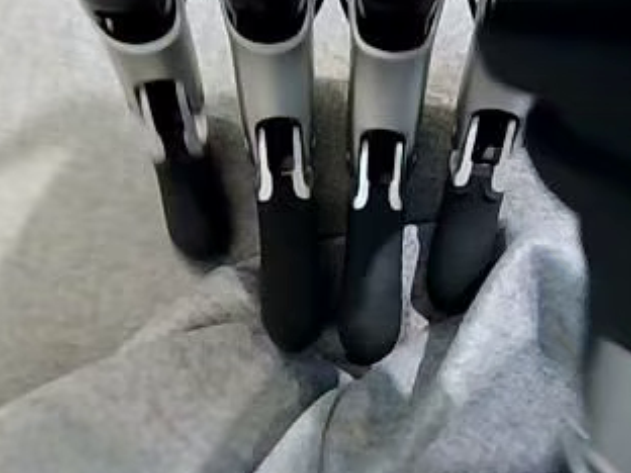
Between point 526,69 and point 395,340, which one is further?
point 395,340

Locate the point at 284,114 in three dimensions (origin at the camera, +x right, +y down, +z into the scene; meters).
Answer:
(-0.006, -0.023, 0.121)

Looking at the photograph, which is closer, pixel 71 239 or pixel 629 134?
pixel 629 134

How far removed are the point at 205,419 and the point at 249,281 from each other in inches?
1.17

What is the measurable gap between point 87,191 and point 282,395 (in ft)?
0.214

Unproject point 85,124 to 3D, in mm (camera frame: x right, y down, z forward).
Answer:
(-52, -25, 147)

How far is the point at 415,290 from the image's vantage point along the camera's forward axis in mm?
129

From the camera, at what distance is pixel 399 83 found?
0.117m

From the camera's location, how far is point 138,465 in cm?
10.6

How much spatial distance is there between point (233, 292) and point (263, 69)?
4.4 centimetres

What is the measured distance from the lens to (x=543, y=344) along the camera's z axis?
0.397 ft

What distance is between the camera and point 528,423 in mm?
111

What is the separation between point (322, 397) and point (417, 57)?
66mm

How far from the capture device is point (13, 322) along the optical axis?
14.7 centimetres

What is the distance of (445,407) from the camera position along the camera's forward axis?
11.0 cm

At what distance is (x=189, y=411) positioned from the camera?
11.6 cm

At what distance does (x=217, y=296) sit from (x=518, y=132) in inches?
2.66

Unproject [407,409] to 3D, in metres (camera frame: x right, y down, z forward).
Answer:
(0.017, 0.032, 0.114)

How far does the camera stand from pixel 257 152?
0.124 m

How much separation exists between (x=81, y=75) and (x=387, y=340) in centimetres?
9.2

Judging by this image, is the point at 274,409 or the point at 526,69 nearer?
the point at 526,69
